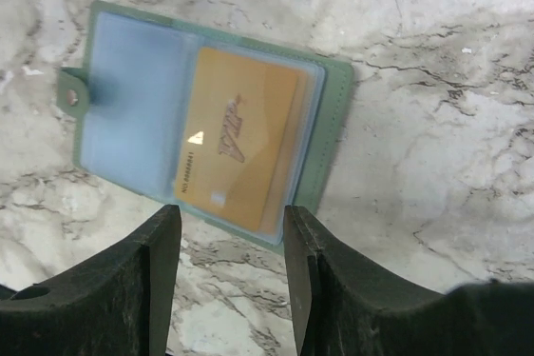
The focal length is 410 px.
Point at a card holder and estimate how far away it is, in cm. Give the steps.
Location: (197, 103)
Endpoints: (59, 81), (329, 161)
Apparent span = sqrt((329 - 59)^2 + (161 - 81)^2) = 282 px
Actual span: about 15.5 cm
Distance from the camera = focal length * actual span / apparent span = 410 * 15.5 / 282 = 22.5 cm
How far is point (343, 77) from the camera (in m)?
0.185
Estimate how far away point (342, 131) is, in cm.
19.8
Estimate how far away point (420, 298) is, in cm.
7.1
